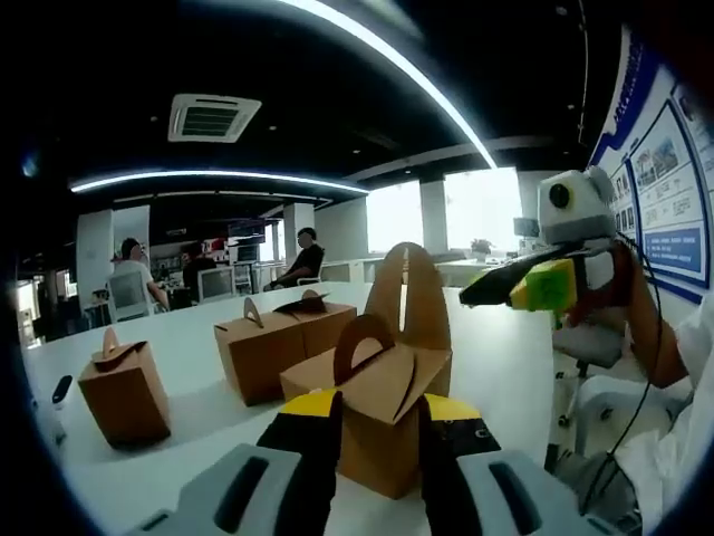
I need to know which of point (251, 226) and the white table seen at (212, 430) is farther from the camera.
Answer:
Point (251, 226).
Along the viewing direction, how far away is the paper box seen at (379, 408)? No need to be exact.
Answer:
Estimated at 0.1 meters.
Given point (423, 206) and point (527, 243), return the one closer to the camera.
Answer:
It's point (527, 243).
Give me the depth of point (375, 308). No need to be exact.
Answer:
Its depth is about 0.2 meters.
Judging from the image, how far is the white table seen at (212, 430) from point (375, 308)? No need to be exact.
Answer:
They're about 0.2 meters apart.
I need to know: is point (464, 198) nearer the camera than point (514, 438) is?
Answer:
no
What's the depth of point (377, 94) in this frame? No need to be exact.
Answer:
2.0 meters.
